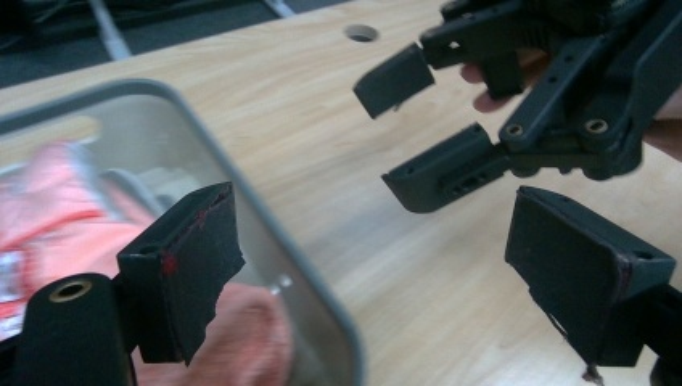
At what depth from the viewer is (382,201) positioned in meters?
0.317

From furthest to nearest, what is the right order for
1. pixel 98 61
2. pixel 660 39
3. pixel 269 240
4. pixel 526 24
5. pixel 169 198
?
pixel 98 61
pixel 169 198
pixel 269 240
pixel 526 24
pixel 660 39

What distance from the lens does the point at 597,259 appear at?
0.218ft

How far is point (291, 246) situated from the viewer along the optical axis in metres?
0.189

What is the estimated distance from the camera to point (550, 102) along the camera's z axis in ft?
0.357

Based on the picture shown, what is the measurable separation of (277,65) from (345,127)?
13.3cm

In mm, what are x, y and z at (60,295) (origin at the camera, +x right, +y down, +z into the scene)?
(-49, 18, 60)

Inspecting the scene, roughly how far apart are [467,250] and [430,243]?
3.2 centimetres

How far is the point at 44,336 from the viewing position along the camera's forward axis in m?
0.051

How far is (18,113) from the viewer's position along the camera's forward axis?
8.63 inches

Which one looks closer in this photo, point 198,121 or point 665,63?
point 665,63

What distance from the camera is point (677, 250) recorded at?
317 mm

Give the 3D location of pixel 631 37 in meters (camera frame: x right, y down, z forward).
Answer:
(0.097, -0.052, 0.115)

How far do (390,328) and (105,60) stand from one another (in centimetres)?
158.0

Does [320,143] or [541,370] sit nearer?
[541,370]

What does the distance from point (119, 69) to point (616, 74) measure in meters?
0.454

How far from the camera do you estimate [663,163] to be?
0.389 m

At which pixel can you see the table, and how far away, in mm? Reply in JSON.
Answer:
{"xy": [419, 320], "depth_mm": 254}
